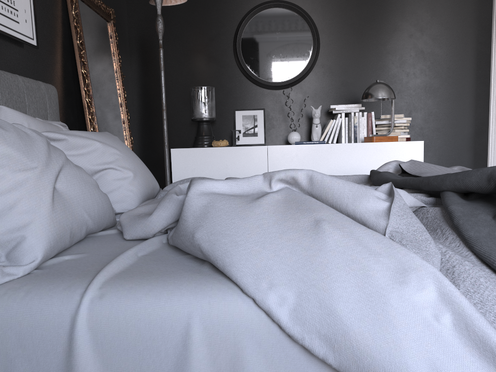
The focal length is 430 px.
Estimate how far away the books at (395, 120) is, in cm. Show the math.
Edges: (376, 121), (411, 119)
True size ≈ 36.9 cm
Size in pixels = sqrt((411 - 376)^2 + (121 - 119)^2) = 35 px
Depth = focal length * true size / size in pixels = 430 * 36.9 / 35 = 453.3 cm
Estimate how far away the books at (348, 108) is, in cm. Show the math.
Edges: (329, 109), (364, 107)
True size ≈ 36.8 cm
Size in pixels = sqrt((364 - 329)^2 + (109 - 107)^2) = 35 px
Depth = focal length * true size / size in pixels = 430 * 36.8 / 35 = 452.1 cm
